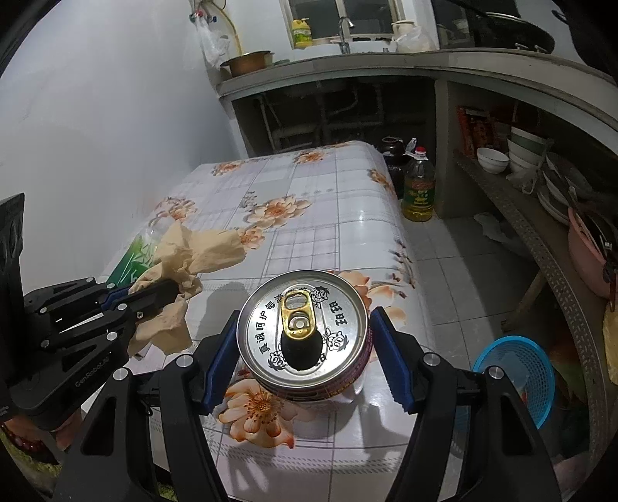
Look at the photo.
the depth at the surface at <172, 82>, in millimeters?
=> 574 millimeters.
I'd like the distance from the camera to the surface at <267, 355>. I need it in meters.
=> 0.092 meters.
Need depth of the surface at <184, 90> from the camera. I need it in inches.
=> 25.7 inches.
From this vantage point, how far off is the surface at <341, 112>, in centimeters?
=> 119.0 centimeters.
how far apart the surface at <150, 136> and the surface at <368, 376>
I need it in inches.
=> 30.5 inches.
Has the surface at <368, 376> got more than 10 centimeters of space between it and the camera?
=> Yes.
